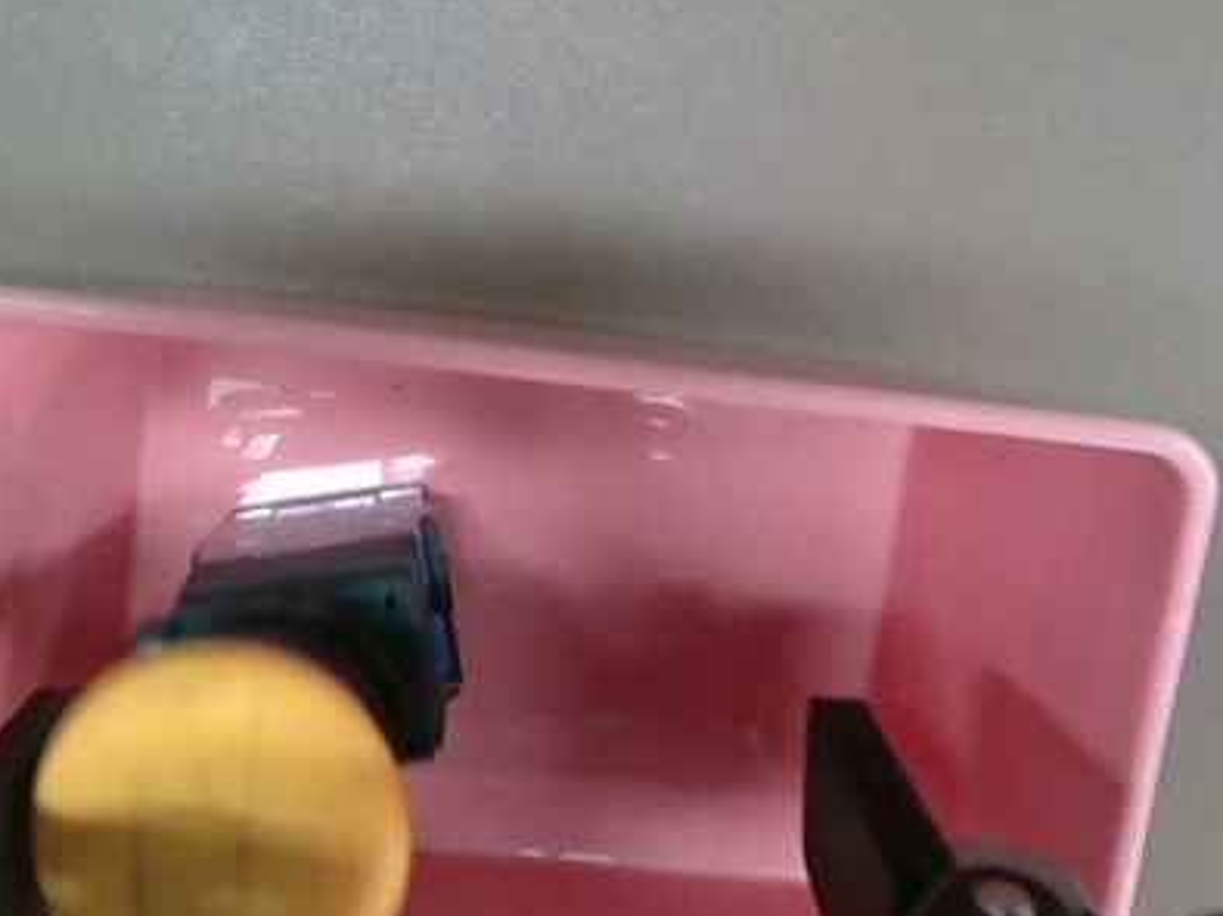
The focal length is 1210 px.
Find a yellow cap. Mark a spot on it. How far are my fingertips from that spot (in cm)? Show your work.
Where the fingertips would meet: at (462, 728), depth: about 16.4 cm
Yellow cap: at (218, 796), depth: about 11.5 cm
Ahead = object depth - fingertip depth = 11.5 - 16.4 = -4.9 cm
Right of the fingertips: about -2.0 cm
Down from the fingertips: about -1.1 cm
Total distance = sqrt(ahead^2 + right^2 + down^2) = sqrt((-4.9)^2 + (-2.0)^2 + (-1.1)^2) = 5.4 cm
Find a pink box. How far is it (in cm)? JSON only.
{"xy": [703, 541], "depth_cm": 20.5}
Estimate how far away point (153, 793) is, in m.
0.116
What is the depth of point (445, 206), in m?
0.196
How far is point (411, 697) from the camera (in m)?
0.139
